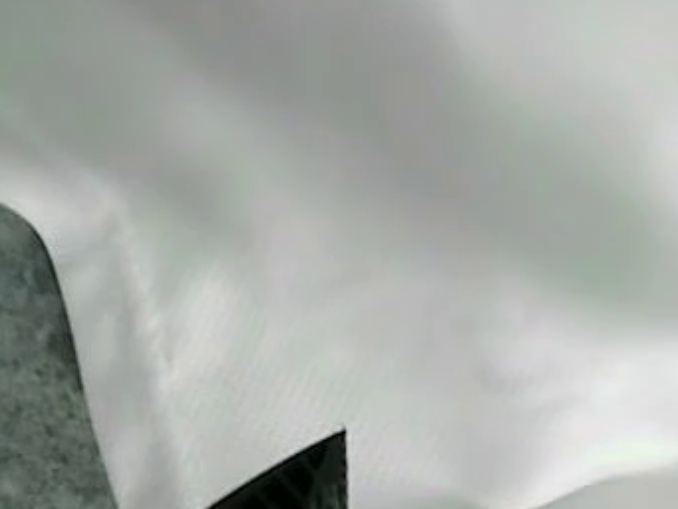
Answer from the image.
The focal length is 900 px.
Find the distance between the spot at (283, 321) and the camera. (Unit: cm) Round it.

It's about 18 cm away.

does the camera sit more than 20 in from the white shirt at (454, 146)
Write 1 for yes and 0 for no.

0

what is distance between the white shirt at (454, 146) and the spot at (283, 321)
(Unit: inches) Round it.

I'd say 2 in.

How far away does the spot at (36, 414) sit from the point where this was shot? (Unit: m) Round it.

Roughly 0.18 m from the viewpoint.

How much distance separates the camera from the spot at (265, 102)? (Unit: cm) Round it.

Close to 17 cm.

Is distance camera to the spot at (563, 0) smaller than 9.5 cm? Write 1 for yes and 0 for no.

0

